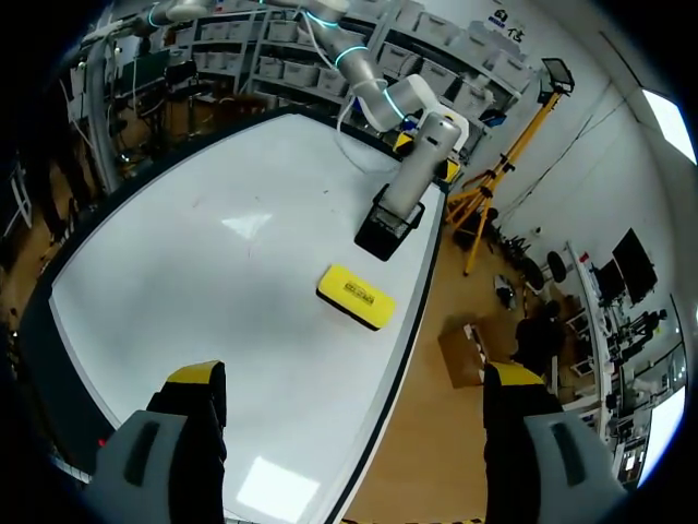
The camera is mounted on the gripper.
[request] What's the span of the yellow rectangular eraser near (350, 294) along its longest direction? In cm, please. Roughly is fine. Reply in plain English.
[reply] Probably 11 cm.
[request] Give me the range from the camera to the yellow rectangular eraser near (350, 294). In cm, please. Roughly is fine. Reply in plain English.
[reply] 32 cm or so.
